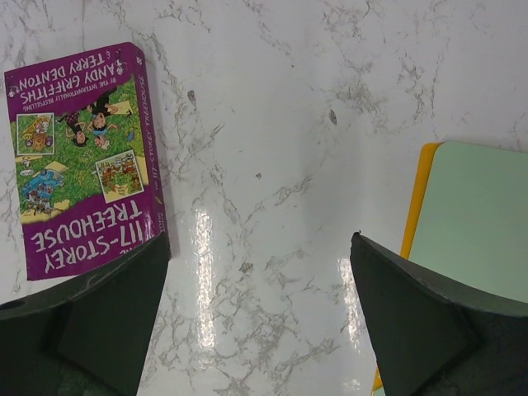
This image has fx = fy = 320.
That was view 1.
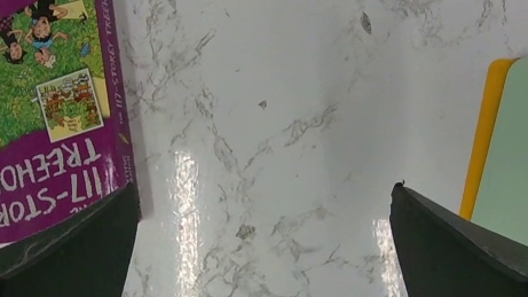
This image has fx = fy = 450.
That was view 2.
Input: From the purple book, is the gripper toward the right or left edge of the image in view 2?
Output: Right.
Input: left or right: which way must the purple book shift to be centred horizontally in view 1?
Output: Right.
